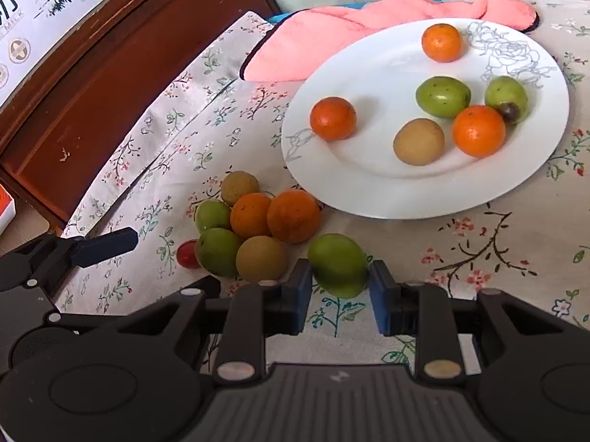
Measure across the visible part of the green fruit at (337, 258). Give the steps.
Actual span ≈ 2.9 cm
Opposite edges: (327, 233), (353, 297)
Apparent span = √((353 - 327)² + (297 - 233)²) = 69 px
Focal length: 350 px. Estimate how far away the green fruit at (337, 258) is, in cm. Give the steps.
Distance = focal length × actual span / apparent span = 350 × 2.9 / 69 = 14.7 cm
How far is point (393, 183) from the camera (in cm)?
19.8
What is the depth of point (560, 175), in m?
0.17
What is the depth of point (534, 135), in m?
0.18
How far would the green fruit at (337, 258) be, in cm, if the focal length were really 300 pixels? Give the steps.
Distance = focal length × actual span / apparent span = 300 × 2.9 / 69 = 12.6 cm
